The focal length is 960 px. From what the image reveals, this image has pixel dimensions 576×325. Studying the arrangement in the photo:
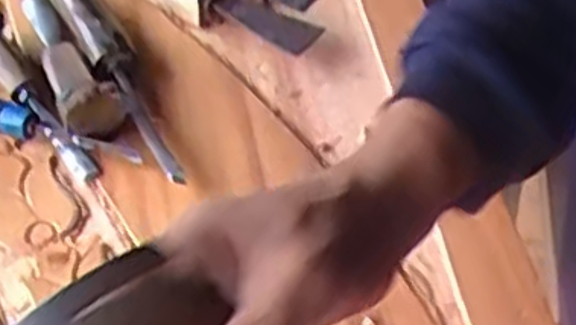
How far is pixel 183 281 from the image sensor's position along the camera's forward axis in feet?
1.116

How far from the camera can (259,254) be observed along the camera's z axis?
0.362 metres

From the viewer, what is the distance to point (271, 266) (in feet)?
1.177

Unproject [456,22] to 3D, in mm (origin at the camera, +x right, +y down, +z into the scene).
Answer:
(77, -64, 441)

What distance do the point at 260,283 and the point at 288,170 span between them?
0.256 meters

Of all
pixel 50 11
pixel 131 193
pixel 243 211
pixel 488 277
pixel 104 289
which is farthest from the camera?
pixel 50 11

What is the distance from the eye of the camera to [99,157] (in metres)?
0.633

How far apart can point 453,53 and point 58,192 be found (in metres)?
0.300

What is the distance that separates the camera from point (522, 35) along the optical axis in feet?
1.357

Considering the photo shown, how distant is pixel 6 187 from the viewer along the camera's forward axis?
627 millimetres

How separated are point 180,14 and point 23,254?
0.232m

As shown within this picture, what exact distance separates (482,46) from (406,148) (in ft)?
0.197

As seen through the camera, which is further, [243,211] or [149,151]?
[149,151]

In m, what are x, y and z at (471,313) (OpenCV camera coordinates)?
(0.098, 0.081, 0.516)

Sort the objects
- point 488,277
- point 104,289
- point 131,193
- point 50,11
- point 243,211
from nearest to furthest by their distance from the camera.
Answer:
point 104,289 < point 243,211 < point 488,277 < point 131,193 < point 50,11

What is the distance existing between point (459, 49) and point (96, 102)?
27.7cm

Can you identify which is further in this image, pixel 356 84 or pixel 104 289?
pixel 356 84

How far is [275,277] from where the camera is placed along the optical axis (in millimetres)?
357

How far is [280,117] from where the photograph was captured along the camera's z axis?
64.4cm

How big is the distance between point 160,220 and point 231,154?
6.8cm

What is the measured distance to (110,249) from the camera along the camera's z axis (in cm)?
58.3

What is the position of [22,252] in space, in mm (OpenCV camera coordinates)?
(-162, 55, 586)

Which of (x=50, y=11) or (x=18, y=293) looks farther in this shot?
(x=50, y=11)
